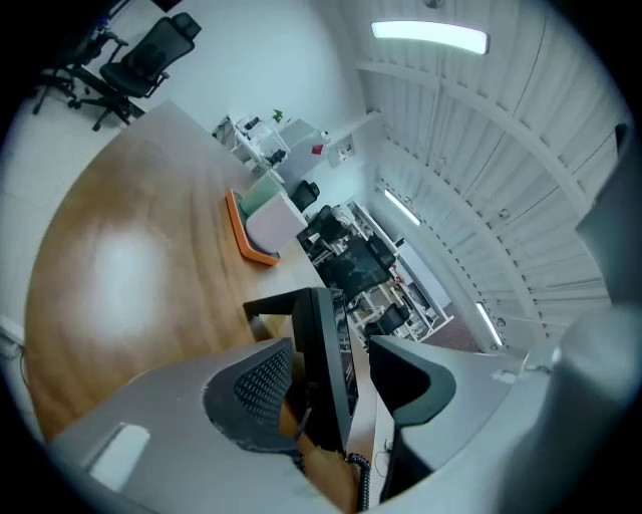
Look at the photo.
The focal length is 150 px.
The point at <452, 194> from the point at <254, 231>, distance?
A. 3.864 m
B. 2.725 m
B. 2.725 m

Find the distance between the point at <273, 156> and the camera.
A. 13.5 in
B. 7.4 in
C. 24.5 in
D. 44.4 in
D. 44.4 in

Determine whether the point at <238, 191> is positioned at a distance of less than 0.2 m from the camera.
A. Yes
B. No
B. No

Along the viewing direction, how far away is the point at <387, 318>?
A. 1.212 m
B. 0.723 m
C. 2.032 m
C. 2.032 m

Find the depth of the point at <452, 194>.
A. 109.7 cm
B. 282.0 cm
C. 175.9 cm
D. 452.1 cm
C. 175.9 cm

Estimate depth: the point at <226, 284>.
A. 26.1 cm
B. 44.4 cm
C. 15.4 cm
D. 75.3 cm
C. 15.4 cm

